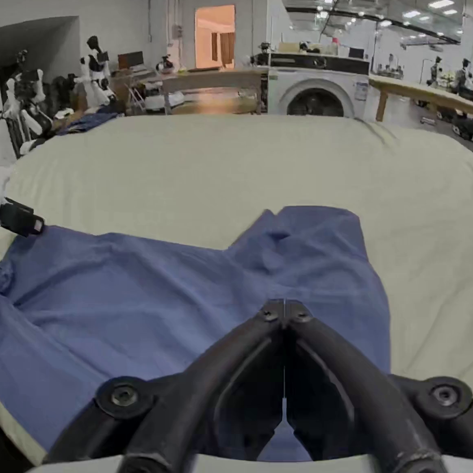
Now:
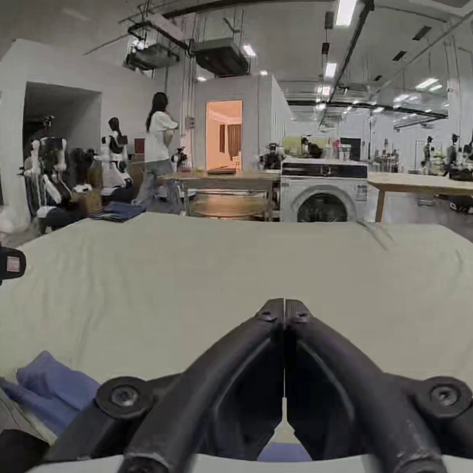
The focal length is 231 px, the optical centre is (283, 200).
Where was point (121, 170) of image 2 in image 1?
[104, 87]
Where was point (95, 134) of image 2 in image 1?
[75, 58]
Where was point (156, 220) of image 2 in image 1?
[131, 124]
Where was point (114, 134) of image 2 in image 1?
[93, 53]
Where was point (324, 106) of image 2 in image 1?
[326, 15]
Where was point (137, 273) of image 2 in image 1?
[86, 178]
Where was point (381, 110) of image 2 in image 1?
[388, 24]
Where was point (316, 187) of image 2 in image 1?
[309, 81]
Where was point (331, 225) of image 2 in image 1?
[325, 119]
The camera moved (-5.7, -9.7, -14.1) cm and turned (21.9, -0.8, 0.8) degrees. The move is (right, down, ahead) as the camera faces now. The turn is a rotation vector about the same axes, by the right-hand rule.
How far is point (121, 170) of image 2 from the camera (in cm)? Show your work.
Same point in image 1: (104, 87)
Lens distortion: too large to triangulate
Estimated depth ~ 337.4 cm
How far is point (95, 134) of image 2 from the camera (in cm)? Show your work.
Same point in image 1: (75, 58)
Lens distortion: too large to triangulate
Estimated depth ~ 384.6 cm
